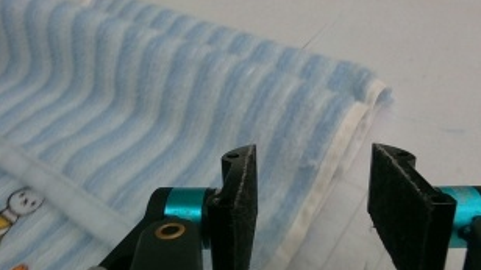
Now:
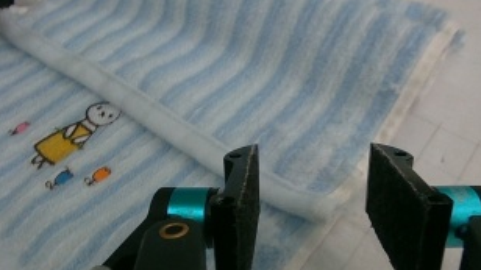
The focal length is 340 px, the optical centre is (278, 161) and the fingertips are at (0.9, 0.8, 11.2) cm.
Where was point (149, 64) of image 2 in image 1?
[74, 144]
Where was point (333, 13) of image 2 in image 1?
[254, 86]
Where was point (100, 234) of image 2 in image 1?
out of view
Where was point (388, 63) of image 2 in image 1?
[306, 138]
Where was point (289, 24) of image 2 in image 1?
[213, 97]
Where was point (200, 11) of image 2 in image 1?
[128, 85]
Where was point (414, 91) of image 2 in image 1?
[332, 166]
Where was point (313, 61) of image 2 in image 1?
[237, 135]
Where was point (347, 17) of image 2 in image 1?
[267, 91]
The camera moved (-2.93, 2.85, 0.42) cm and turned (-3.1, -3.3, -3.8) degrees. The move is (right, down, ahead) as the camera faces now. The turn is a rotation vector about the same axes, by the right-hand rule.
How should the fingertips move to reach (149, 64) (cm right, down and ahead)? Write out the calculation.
Same point in image 1: (74, 144)
Lens distortion: small
Corrected for the turn = (74, 144) rotated by (3.1, 3.3, 3.8) degrees = (101, 114)
Disparity in y = 114 - 64 = 50 px
Pixels from centre = 114 - 161 = -47 px
Depth = (focal length · move down - pixels from centre · move ahead) / disparity = (340 · 2.85 - (-47) · 0.42) / 50 = (969 - (-19.74)) / 50 = 988.74 / 50 = 19.8 cm
Right of the camera = (x - centre x) · depth / focal length = (149 - 278) · 19.8 / 340 = -7.5 cm
Down from the camera = (y - centre y) · depth / focal length = (64 - 161) · 19.8 / 340 = -5.6 cm
Offset = (right, down, depth) - fingertips = (-7.5, -5.6, 19.8) - (0.9, 0.8, 11.2) = (-8.4, -6.4, 8.6) cm
Between the fingers? no
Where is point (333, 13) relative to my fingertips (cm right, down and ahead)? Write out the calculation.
Same point in image 1: (254, 86)
Lens distortion: small
Corrected for the turn = (254, 86) rotated by (3.1, 3.3, 3.8) degrees = (279, 66)
Disparity in x = 279 - 333 = -54 px
Pixels from centre = 279 - 278 = 1 px
Depth = (focal length · move right - pixels from centre · move ahead) / disparity = (340 · (-2.93) - 1 · 0.42) / (-54) = (-996.2 - 0.42) / (-54) = -996.62 / (-54) = 18.5 cm
Right of the camera = (x - centre x) · depth / focal length = (333 - 278) · 18.5 / 340 = 3.0 cm
Down from the camera = (y - centre y) · depth / focal length = (13 - 161) · 18.5 / 340 = -8.1 cm
Offset = (right, down, depth) - fingertips = (3.0, -8.1, 18.5) - (0.9, 0.8, 11.2) = (2.1, -8.9, 7.3) cm
Between the fingers? no
